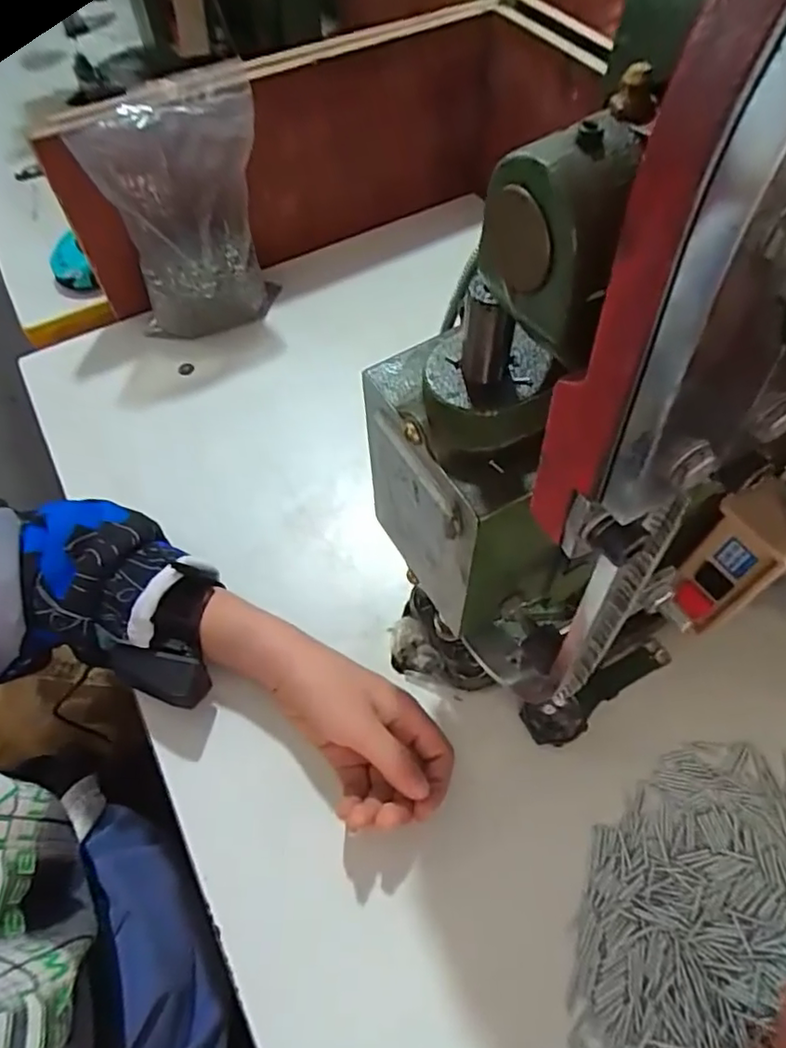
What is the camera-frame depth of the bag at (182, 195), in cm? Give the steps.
Opposite edges: (148, 102), (193, 338)
True size parallel to the image plane: about 23.6 cm
Size in the image = sqrt((193 - 148)^2 + (338 - 102)^2) = 240 px
Focal length: about 600 px
Distance = focal length * true size / size in the image = 600 * 23.6 / 240 = 59.0 cm
